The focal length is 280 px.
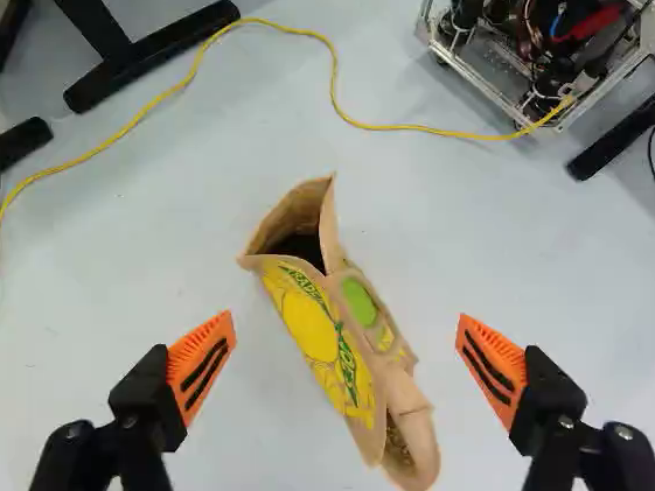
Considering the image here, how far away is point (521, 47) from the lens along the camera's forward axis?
73.1cm

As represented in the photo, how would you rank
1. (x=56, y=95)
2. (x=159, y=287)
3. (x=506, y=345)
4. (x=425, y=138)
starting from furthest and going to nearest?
(x=56, y=95), (x=425, y=138), (x=159, y=287), (x=506, y=345)

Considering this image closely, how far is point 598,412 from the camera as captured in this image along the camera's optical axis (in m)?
0.601

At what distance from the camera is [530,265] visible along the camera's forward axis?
707 mm

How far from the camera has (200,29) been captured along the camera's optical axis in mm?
918

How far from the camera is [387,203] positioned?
0.774 meters

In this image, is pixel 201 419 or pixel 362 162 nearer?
pixel 201 419

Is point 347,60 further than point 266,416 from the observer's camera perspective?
Yes

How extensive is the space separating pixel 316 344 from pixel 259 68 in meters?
0.856

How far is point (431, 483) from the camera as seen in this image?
1.137 ft

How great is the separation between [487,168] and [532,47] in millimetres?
323

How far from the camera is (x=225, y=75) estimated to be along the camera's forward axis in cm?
91.2

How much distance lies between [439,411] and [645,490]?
2.171ft

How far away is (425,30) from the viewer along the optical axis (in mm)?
819

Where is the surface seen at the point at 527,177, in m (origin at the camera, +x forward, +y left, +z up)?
(0.775, -0.574, 0.194)

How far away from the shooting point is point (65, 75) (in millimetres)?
944

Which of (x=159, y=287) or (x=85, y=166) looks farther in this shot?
(x=85, y=166)

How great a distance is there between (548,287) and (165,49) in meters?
1.295

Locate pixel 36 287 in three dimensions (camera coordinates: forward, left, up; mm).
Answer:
(753, 759, -111)

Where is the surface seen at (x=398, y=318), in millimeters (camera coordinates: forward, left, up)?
(689, -181, -187)

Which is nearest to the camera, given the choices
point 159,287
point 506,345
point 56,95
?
point 506,345

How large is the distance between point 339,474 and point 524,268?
2.239ft

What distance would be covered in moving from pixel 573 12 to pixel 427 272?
0.662m
